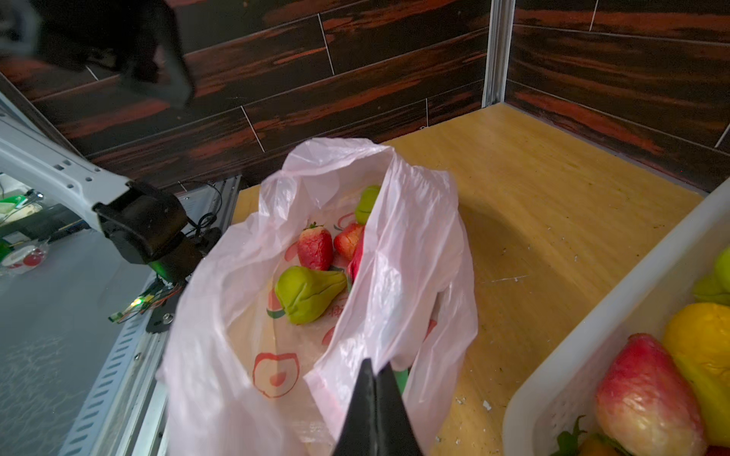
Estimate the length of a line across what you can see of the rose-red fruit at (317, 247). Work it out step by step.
Real size: about 5.2 cm
Endpoints: (297, 247), (332, 247)
Size in the image = 332 - 297 = 35 px
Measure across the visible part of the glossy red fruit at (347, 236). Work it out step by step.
Real size: about 4.7 cm
Endpoints: (341, 254), (353, 223)
Size in the image = sqrt((353 - 341)^2 + (254 - 223)^2) = 33 px
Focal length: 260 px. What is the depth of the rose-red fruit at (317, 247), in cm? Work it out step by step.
Depth = focal length * real size / size in the image = 260 * 5.2 / 35 = 38.6 cm
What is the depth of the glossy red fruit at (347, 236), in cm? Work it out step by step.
Depth = focal length * real size / size in the image = 260 * 4.7 / 33 = 37.0 cm
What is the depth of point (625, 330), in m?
0.186
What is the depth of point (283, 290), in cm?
30.9
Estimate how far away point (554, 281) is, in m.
0.303
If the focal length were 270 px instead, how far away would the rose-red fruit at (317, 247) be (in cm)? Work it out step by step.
Depth = focal length * real size / size in the image = 270 * 5.2 / 35 = 40.1 cm
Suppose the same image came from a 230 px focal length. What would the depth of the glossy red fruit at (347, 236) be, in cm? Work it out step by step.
Depth = focal length * real size / size in the image = 230 * 4.7 / 33 = 32.8 cm
